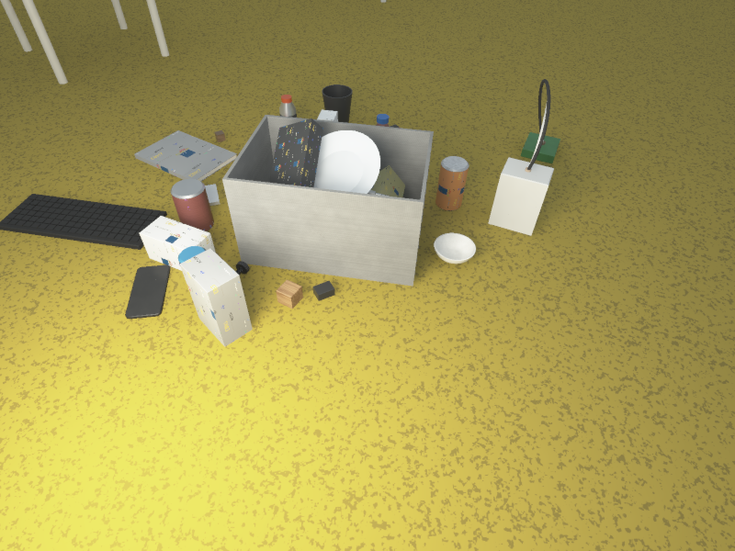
Estimate the real-world distance between the block at (323, 290) and the can at (192, 204). A rough figure will do. Tell me briefly.
It's about 0.36 metres.

Tell me the distance from the viewpoint to the can at (192, 204). A rough figure will do. Tell me briefly.
The depth is 1.06 metres.

Work out how far the cup at (338, 102) is from the camera's viewpoint. A rough figure will do. Tell me briefly.
The cup at (338, 102) sits about 1.39 metres away.

Estimate the distance that separates the cup at (338, 102) and the keyboard at (81, 220). A rough figure will do. Tell me briefly.
0.74 metres or so.

Estimate the camera's range to the keyboard at (81, 220). A rough figure will do. Tell me briefly.
Around 1.13 metres.

